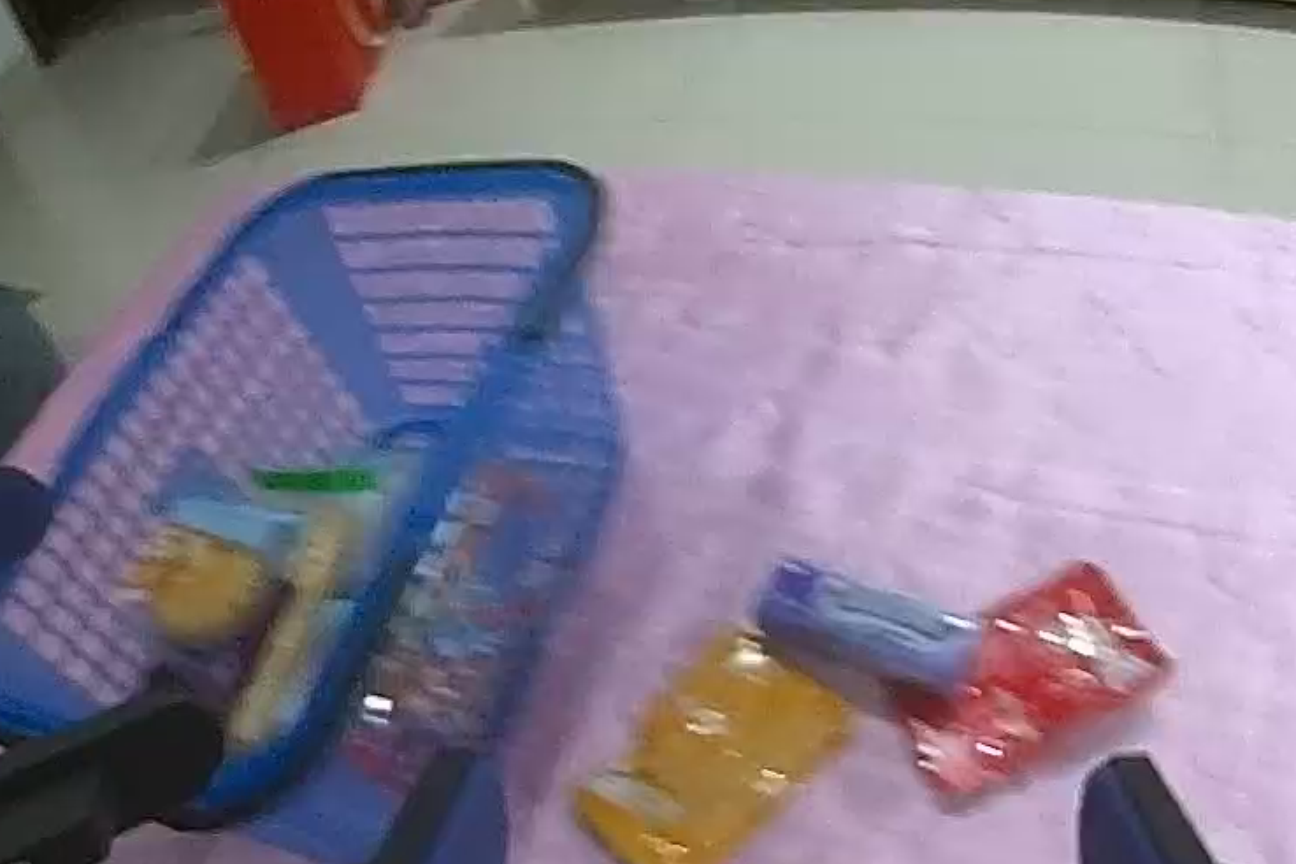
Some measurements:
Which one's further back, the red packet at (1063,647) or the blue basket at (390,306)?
the blue basket
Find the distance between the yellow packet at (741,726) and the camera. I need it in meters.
about 0.353m
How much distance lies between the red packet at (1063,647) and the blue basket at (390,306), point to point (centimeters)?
about 30.9cm
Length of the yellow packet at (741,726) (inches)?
about 3.4in
